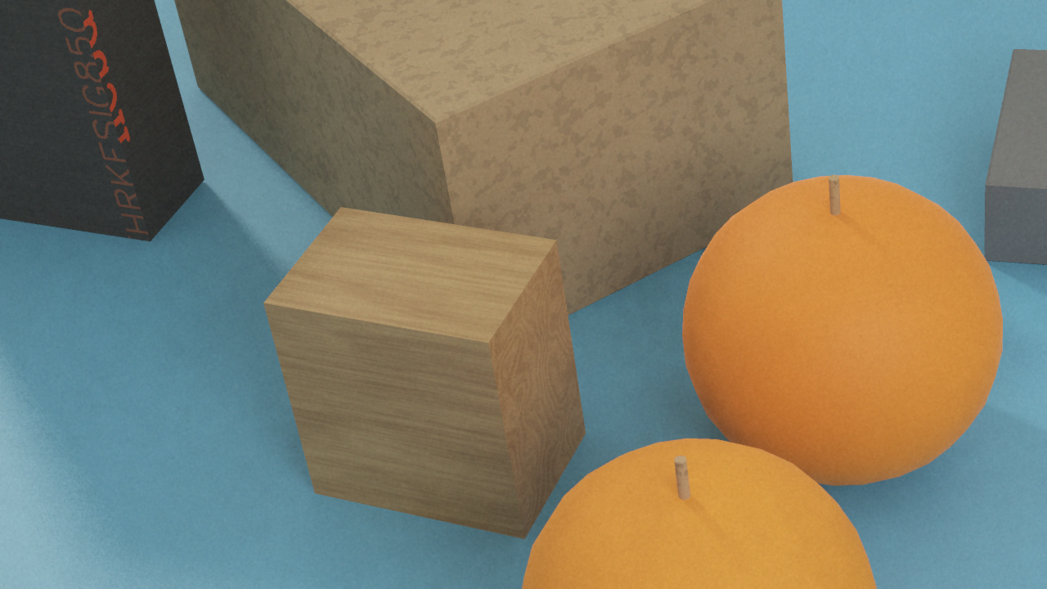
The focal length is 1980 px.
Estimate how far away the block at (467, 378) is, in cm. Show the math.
Real size ≈ 8.2 cm
Edges: (275, 349), (579, 395)
Size in pixels = √((579 − 275)² + (395 − 349)²) = 307 px
Depth = focal length × real size ÷ size in pixels = 1980 × 8.2 ÷ 307 = 52.9 cm
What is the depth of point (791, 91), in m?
0.659
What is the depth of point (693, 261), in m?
0.593
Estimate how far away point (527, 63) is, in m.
0.535
